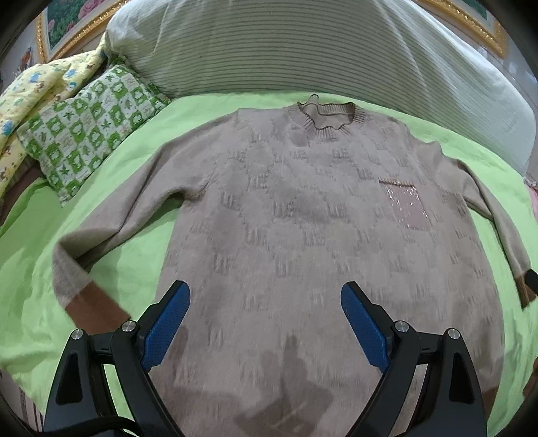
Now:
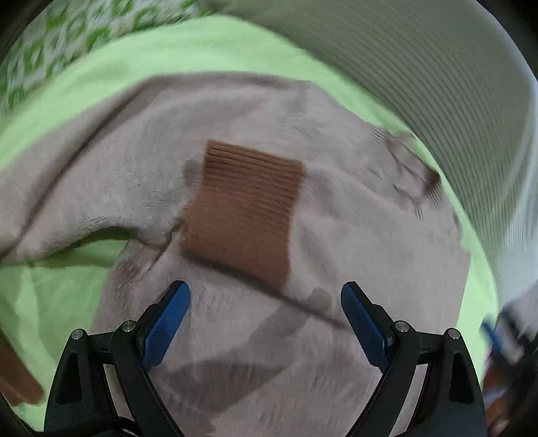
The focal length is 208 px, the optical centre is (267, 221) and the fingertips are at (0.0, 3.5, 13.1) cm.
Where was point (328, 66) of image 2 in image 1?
[249, 92]
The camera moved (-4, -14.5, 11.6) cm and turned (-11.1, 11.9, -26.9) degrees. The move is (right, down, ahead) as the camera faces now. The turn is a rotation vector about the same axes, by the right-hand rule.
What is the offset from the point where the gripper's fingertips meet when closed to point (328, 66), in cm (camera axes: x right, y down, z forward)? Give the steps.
Match in image 1: (249, 92)
Lens distortion: too large to triangulate
Estimated depth ≈ 19.4 cm
Right of the camera ≈ 7.4 cm
Down from the camera ≈ -19.0 cm
From the fingertips = (right, down, depth) - fingertips = (7.4, -19.0, 19.4) - (0.0, 3.5, 13.1) = (7.4, -22.5, 6.3) cm
Would closing now pinch that exact spot? no
